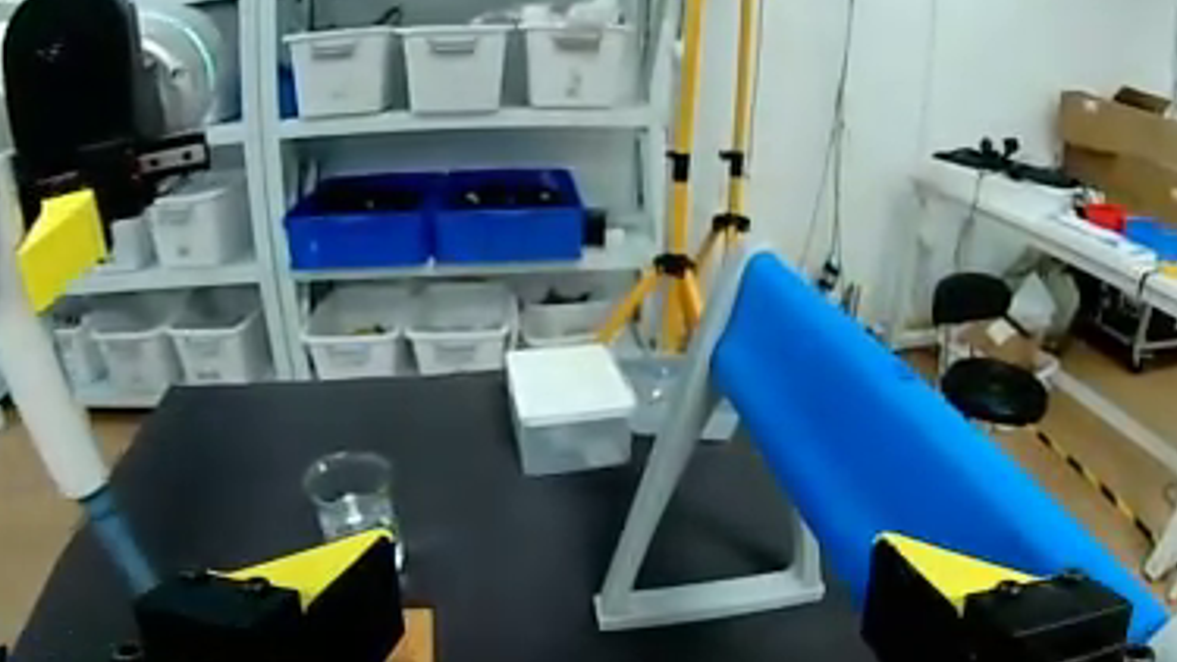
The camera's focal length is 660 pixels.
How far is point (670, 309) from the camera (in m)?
1.988
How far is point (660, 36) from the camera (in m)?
2.052
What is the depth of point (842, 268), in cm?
276.1
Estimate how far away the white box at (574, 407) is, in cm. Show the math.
True span ≈ 10.6 cm
Opposite edges: (514, 415), (632, 400)
Span in the image = √((632 − 514)² + (415 − 400)²) = 119 px
Distance = focal length × true span / span in the image = 660 × 10.6 / 119 = 58.8 cm
